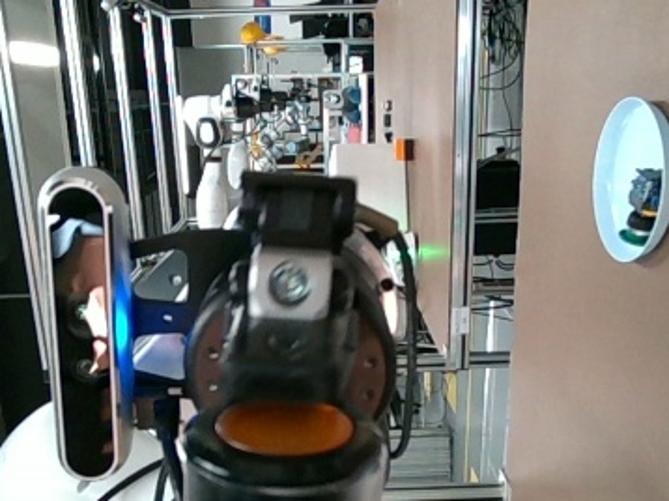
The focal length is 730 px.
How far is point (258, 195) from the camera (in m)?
0.179
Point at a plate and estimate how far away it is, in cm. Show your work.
Position in the image: (638, 141)
Endpoints: (635, 98), (635, 258)
Size in the image = 258 - 98 = 160 px
True size ≈ 17.7 cm
Depth = focal length * true size / size in the image = 730 * 17.7 / 160 = 80.8 cm
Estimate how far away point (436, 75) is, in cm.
221.2
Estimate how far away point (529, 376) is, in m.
1.291
